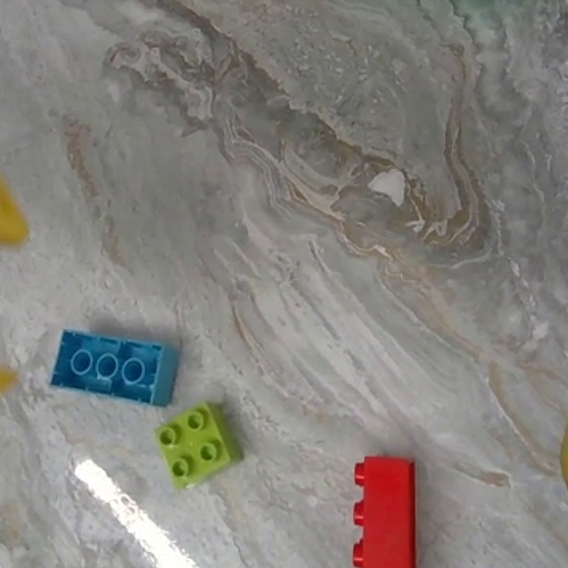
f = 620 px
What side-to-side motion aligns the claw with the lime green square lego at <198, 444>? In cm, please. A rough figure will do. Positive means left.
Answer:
3
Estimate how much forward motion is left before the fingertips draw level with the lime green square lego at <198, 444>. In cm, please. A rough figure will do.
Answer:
16
